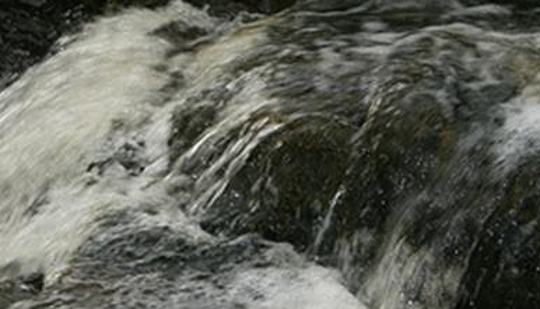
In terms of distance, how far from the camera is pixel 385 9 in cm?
660

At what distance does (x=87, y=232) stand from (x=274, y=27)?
5.63 feet

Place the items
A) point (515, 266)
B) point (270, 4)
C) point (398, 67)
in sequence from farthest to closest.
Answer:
point (270, 4), point (398, 67), point (515, 266)

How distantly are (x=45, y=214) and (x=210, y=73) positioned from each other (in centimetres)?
111

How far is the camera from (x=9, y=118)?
666 cm

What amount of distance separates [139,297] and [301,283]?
2.06 feet

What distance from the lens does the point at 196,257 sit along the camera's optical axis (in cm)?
513

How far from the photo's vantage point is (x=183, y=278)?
4.99 meters

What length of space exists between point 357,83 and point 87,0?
117 inches

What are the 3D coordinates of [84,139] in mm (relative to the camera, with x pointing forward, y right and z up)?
(6120, -885, 73)

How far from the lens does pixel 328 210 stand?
5.17 metres

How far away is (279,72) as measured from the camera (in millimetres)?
5941

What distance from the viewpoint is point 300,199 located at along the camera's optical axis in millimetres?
5227

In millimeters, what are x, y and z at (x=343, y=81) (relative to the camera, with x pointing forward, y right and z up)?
(5659, 322, 319)

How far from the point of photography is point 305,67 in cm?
590

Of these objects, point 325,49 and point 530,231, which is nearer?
point 530,231

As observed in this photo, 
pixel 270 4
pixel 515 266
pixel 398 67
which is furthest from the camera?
pixel 270 4

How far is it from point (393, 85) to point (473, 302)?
1.10m

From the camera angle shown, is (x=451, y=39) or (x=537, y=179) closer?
(x=537, y=179)

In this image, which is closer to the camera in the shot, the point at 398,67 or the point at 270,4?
the point at 398,67

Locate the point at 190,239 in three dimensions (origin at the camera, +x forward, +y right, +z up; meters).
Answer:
(5.24, -0.32, -0.35)

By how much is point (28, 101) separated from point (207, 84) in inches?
44.7

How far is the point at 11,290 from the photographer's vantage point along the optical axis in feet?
16.3
